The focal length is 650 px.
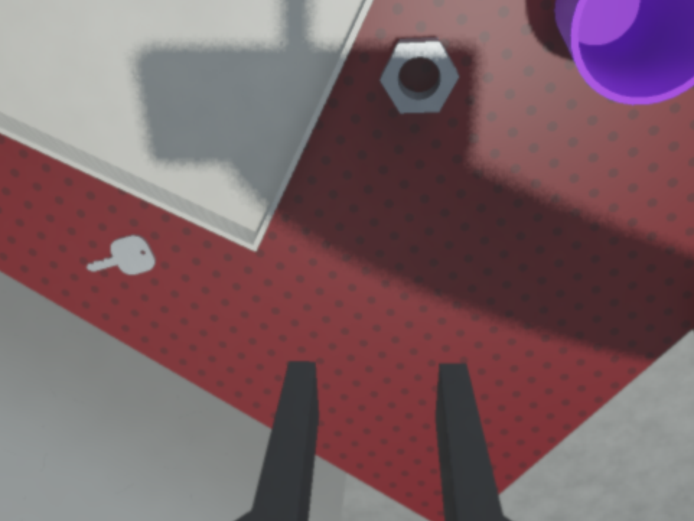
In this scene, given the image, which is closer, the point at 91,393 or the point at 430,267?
the point at 430,267

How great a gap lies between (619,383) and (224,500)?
45.3cm

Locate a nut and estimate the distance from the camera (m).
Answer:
[429, 95], 0.374 m

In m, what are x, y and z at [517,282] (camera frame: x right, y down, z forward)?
(0.116, 0.015, 0.441)

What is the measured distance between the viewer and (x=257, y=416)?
0.516 meters

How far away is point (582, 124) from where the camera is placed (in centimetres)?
39.0

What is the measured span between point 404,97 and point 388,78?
1.4cm

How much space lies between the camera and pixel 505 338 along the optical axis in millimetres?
462

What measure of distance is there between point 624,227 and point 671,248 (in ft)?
0.117

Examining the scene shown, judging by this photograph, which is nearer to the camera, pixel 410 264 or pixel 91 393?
pixel 410 264

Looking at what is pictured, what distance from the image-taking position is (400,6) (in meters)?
0.370

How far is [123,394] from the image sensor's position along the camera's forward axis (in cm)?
74.7

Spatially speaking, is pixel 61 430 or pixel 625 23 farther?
pixel 61 430

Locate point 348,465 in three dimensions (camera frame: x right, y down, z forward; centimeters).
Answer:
(0.1, 16.7, 53.1)

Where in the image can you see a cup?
(641, 35)

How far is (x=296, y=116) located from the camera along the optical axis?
40.1cm

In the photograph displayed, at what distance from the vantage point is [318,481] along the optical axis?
0.827 m

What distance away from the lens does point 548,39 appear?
1.214 ft

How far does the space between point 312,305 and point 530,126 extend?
19.1 cm

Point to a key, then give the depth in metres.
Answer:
(129, 256), 0.457 metres
